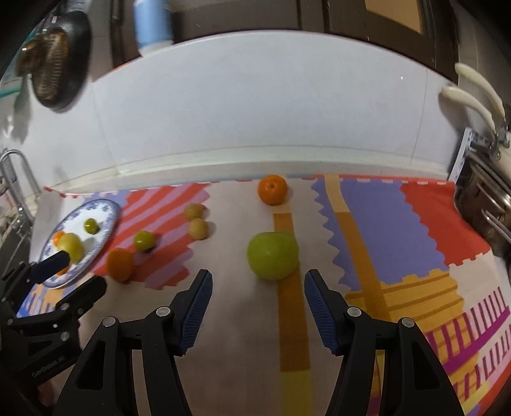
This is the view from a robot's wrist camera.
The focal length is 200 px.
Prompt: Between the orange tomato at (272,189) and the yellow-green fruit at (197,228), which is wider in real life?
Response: The orange tomato

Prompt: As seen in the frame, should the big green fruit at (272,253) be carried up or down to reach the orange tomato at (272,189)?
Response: Up

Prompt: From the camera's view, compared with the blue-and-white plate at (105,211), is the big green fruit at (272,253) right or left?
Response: Right

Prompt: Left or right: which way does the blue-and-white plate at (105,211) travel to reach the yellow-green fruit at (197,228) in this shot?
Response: Right

